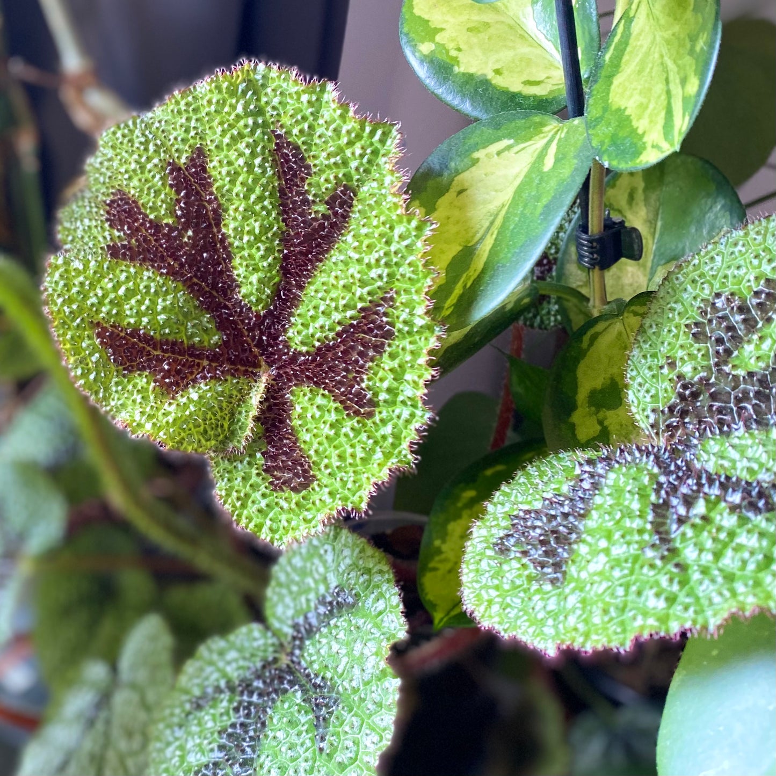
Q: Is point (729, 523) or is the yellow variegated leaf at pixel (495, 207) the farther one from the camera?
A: The yellow variegated leaf at pixel (495, 207)
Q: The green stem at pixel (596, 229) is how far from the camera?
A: 23.2 centimetres
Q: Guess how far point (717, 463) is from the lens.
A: 19.4 centimetres
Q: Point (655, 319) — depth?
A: 21.2 centimetres
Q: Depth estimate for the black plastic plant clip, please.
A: 23.2 centimetres
